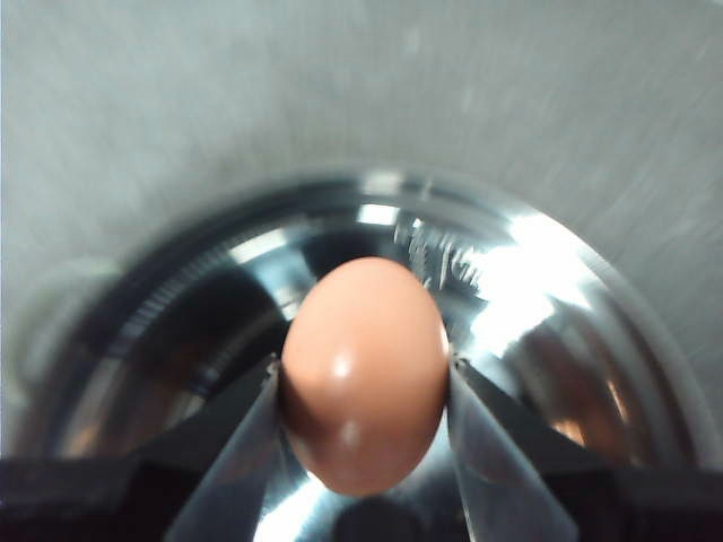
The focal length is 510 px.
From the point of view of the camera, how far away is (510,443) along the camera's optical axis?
0.292 ft

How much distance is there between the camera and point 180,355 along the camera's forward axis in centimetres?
21.5

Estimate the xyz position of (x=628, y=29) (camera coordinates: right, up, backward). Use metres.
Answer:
(0.205, 0.191, -0.407)

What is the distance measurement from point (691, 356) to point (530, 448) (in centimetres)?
26.8

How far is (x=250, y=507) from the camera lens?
0.102m

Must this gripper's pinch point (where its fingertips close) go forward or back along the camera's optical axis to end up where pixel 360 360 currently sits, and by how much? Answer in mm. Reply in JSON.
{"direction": "back", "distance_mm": 23}

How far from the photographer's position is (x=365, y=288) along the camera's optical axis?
0.123 meters

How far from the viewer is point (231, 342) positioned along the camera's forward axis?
8.83 inches

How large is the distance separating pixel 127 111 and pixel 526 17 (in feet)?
1.115

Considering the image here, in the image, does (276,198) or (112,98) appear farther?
(112,98)

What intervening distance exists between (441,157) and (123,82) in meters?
0.280

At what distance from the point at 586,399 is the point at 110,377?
0.603ft

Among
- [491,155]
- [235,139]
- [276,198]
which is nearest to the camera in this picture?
[276,198]

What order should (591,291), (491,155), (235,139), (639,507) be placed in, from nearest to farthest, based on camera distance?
(639,507) < (591,291) < (491,155) < (235,139)

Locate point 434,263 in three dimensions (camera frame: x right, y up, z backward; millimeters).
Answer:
(25, 2, -198)

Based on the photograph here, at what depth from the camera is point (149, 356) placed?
207 mm

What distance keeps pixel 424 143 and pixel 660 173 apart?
0.163 metres

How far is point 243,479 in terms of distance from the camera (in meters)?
0.096

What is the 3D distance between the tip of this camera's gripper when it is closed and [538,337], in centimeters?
9.1

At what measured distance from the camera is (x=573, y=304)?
0.594ft

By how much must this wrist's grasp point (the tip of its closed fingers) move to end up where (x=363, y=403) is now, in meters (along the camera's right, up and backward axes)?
(-0.001, -0.003, 0.025)

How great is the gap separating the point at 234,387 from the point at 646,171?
1.117 feet

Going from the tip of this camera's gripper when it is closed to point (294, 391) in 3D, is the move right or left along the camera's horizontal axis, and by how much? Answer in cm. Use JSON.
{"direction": "left", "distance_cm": 1.7}

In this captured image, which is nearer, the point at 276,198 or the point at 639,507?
the point at 639,507

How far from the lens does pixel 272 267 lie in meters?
0.207

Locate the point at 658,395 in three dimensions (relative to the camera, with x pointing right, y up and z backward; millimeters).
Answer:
(96, -42, -172)

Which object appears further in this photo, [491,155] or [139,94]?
[139,94]
